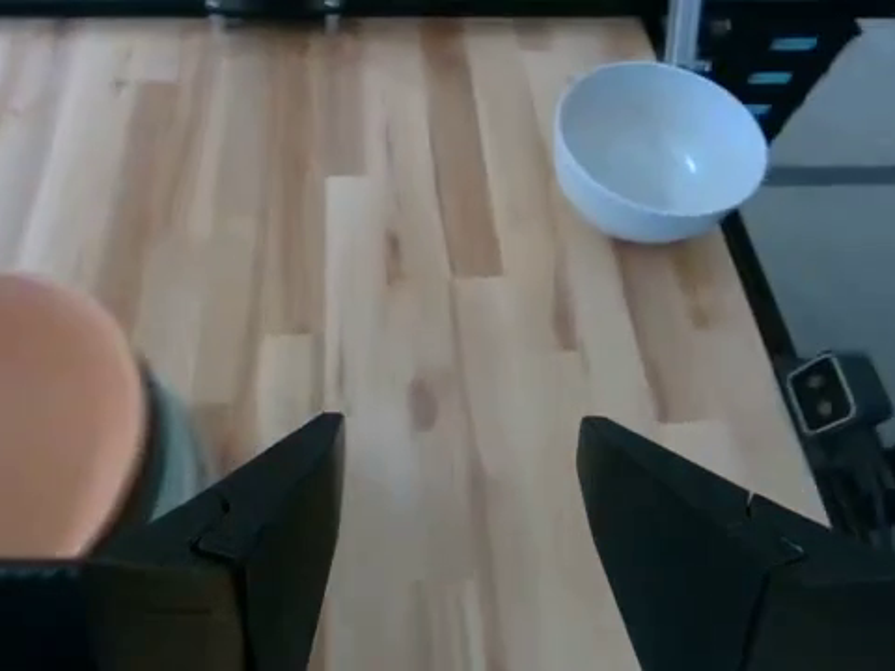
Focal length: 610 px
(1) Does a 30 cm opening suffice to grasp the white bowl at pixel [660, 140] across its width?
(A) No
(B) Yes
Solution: B
